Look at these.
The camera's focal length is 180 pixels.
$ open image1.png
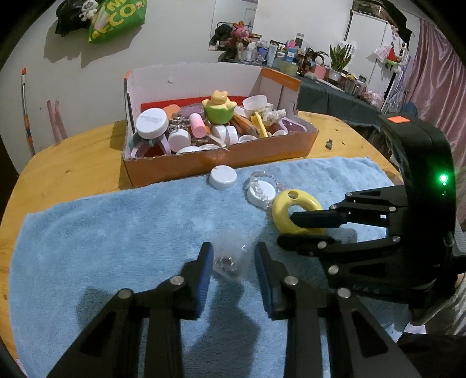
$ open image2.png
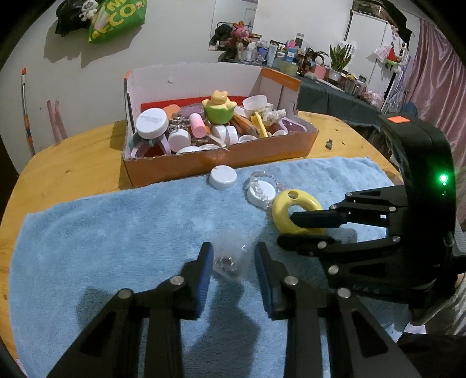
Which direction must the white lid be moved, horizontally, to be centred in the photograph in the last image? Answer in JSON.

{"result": "right"}

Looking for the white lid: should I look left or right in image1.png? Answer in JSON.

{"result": "left"}

